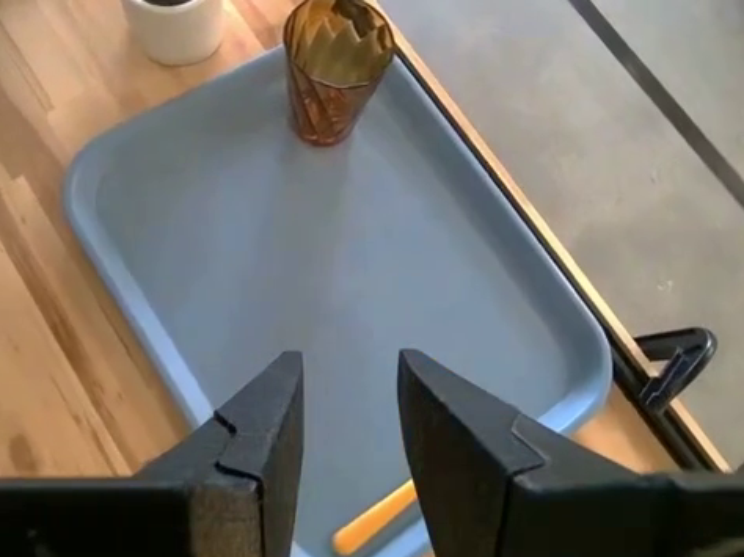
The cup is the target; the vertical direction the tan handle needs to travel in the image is up.
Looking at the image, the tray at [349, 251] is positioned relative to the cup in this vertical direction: down.
